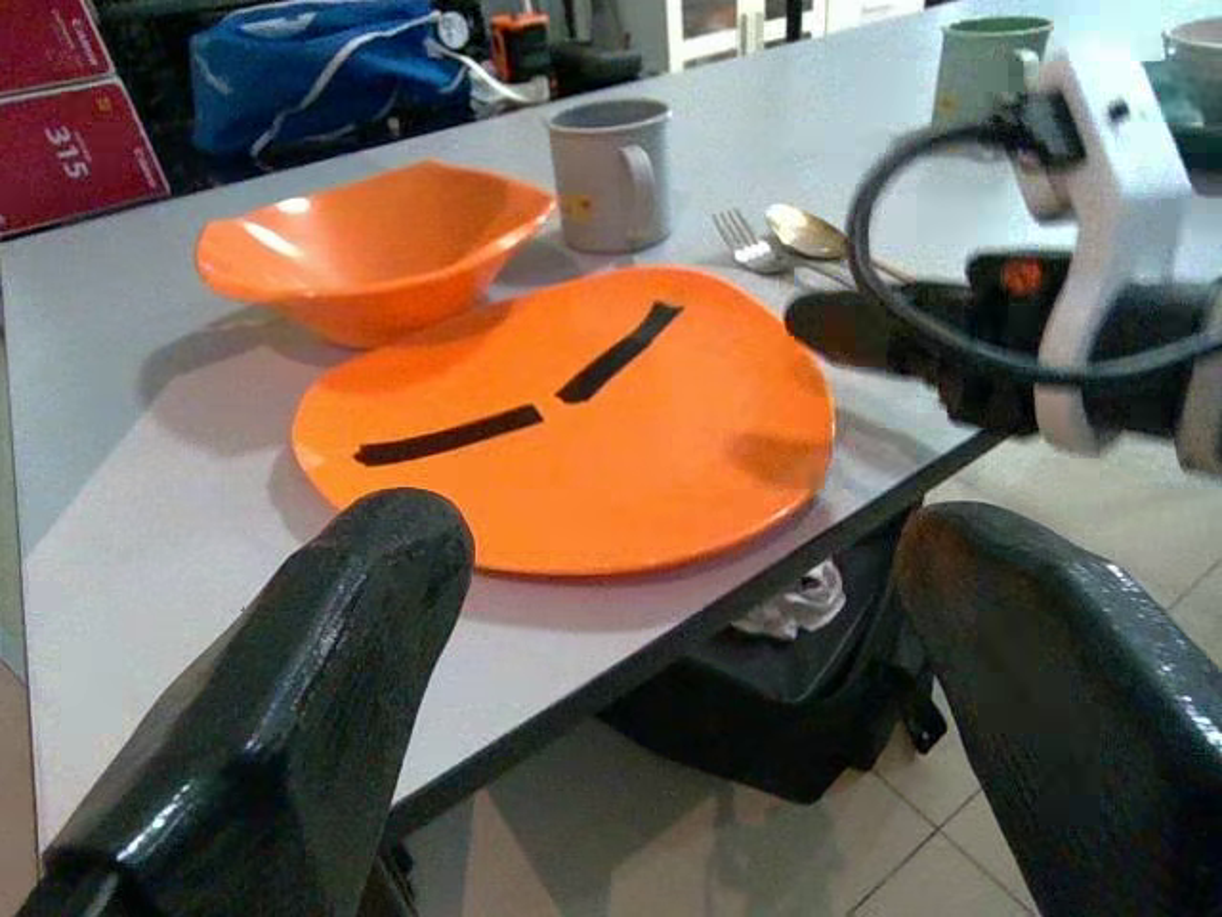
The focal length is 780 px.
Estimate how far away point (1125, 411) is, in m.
0.22
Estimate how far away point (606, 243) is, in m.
0.50
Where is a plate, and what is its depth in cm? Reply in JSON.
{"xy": [621, 421], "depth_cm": 33.7}
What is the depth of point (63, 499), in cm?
34.1
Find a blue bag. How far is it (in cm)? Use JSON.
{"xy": [291, 71], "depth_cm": 81.5}
